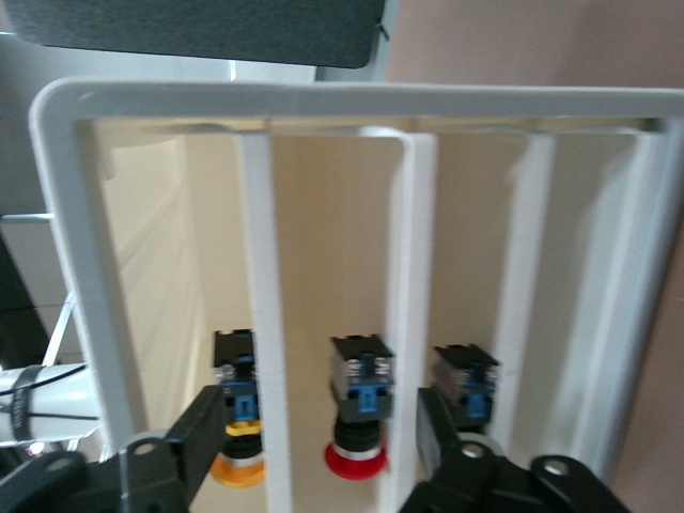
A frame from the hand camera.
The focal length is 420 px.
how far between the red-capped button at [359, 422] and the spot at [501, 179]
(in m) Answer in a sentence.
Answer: The Euclidean distance from the red-capped button at [359, 422] to the spot at [501, 179] measures 0.158 meters.
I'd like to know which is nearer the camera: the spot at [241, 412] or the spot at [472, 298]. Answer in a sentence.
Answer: Checking the spot at [241, 412] against the spot at [472, 298], the one with less depth is the spot at [241, 412].
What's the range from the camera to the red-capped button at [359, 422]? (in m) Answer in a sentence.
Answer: The red-capped button at [359, 422] is at a depth of 0.239 meters.
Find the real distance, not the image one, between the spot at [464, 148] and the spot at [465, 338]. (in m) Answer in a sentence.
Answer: The spot at [464, 148] and the spot at [465, 338] sit about 0.120 meters from each other.
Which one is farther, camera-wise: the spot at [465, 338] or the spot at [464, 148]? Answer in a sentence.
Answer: Out of the spot at [465, 338] and the spot at [464, 148], the one further from the camera is the spot at [465, 338].
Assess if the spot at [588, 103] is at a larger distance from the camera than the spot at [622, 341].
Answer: No.
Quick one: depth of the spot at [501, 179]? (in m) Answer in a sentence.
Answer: The distance from the camera to the spot at [501, 179] is 0.221 meters.
